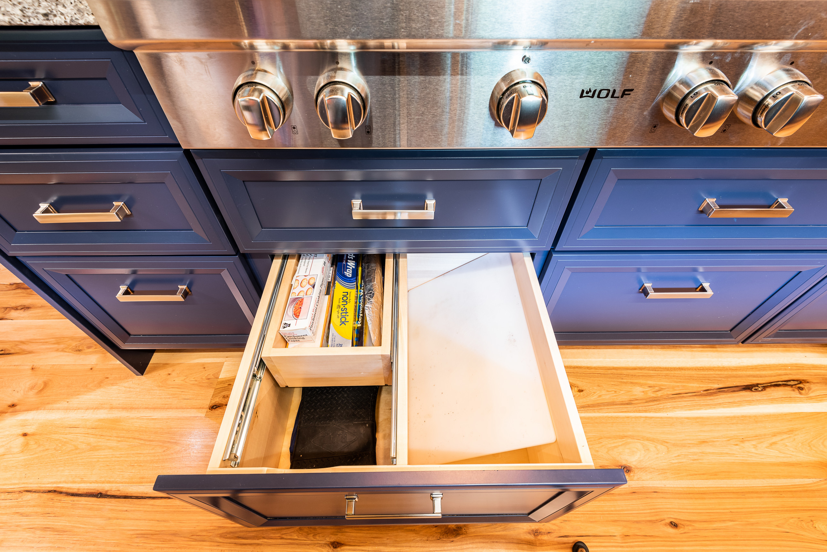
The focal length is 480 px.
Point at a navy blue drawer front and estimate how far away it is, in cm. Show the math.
Location: (391, 495)
Opposite edges: (153, 488), (622, 482)
Span in the image = sqrt((622 - 153)^2 + (488 - 482)^2) = 469 px
Real span: about 53.7 cm
Distance from the camera = focal length * real span / span in the image = 480 * 53.7 / 469 = 55.0 cm
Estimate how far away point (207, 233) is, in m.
0.713
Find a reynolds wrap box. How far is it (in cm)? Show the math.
Location: (343, 300)
Opposite edges: (339, 346), (348, 253)
Span in the image = sqrt((348 - 339)^2 + (346 - 253)^2) = 93 px
Real span: about 15.1 cm
Distance from the camera = focal length * real span / span in the image = 480 * 15.1 / 93 = 77.9 cm
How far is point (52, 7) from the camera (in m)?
0.496
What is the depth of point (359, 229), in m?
0.704
